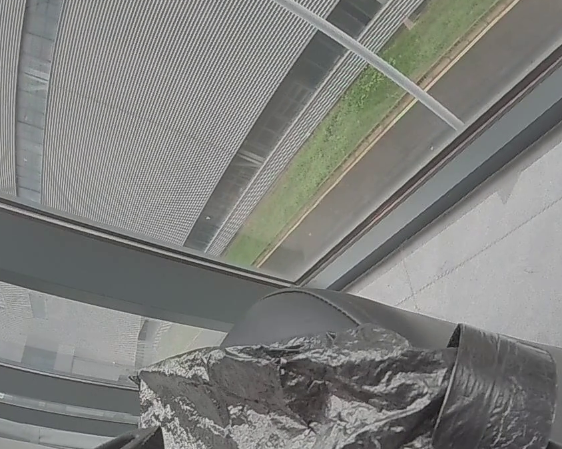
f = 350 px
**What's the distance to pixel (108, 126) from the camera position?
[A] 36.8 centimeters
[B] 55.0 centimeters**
[B]

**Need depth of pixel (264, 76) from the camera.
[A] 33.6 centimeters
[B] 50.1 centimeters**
[B]

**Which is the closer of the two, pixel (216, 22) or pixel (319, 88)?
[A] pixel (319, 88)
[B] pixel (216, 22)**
[B]

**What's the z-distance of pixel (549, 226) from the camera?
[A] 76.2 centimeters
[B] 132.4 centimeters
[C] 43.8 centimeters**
[C]

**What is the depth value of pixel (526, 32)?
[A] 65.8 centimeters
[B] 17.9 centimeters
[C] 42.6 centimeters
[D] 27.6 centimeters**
[C]

